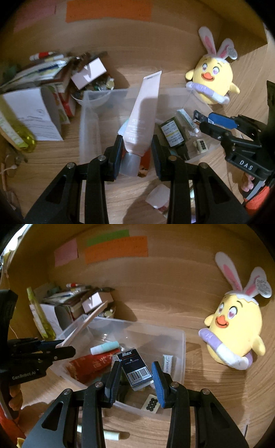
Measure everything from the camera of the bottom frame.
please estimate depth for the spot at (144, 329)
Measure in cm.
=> 22.1 cm
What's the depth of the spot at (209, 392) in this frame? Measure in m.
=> 0.061 m
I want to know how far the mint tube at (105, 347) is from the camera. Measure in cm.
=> 24.7 cm
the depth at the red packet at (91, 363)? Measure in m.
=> 0.212 m
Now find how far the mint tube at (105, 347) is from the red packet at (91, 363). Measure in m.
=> 0.053 m
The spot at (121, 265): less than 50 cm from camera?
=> Yep
